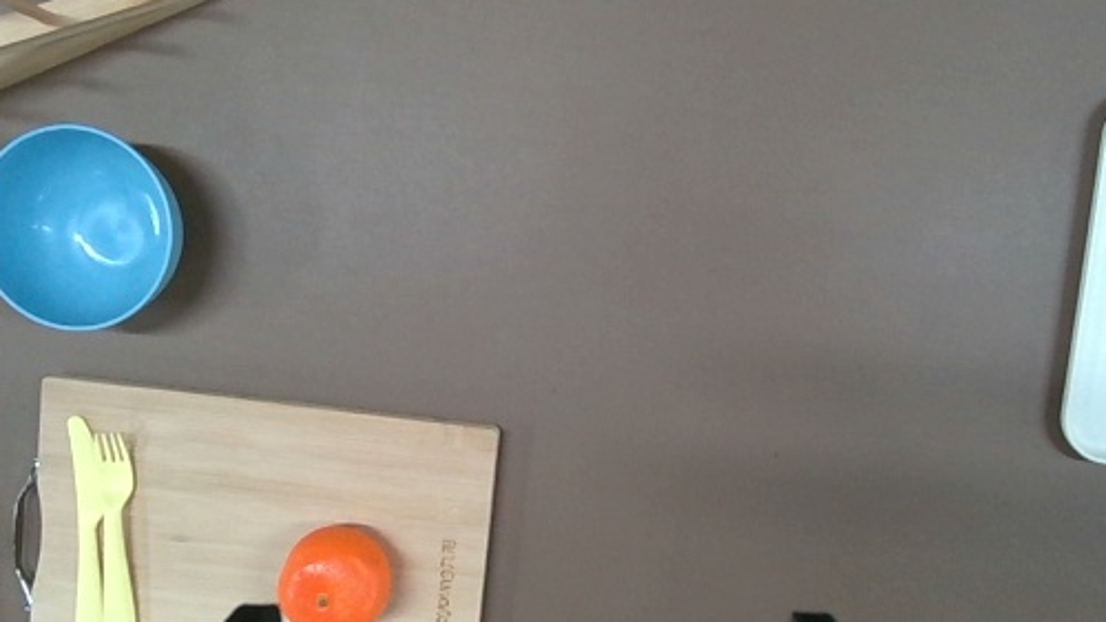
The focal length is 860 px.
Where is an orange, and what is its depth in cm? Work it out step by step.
Position in the image: (335, 578)
Endpoints: (279, 582), (392, 582)
Size in pixels = 392 - 279 = 113 px
True size ≈ 7.4 cm
Depth = focal length * true size / size in pixels = 860 * 7.4 / 113 = 56.3 cm
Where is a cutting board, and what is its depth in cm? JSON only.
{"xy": [237, 474], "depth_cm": 61.5}
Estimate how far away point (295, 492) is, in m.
0.616
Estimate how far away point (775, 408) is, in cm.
62.2
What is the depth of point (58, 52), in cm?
58.8
